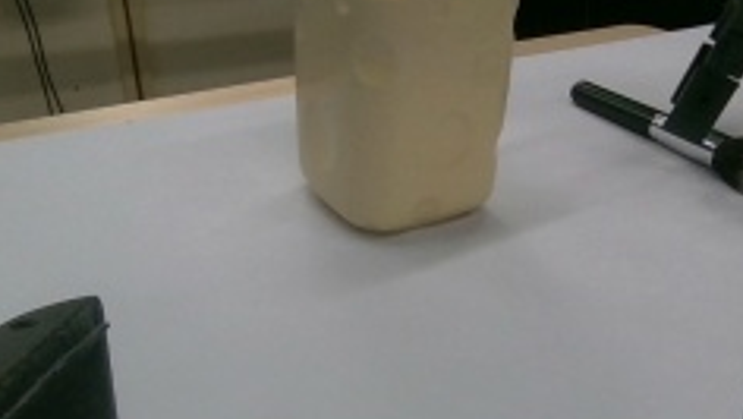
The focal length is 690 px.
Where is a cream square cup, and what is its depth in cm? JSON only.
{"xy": [401, 48], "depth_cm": 26.8}
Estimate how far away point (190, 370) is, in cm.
24.2
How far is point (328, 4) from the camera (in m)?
0.28
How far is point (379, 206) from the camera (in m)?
0.31
